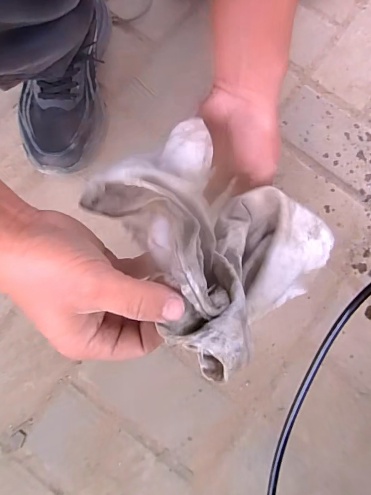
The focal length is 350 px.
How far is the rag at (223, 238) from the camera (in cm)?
26.4
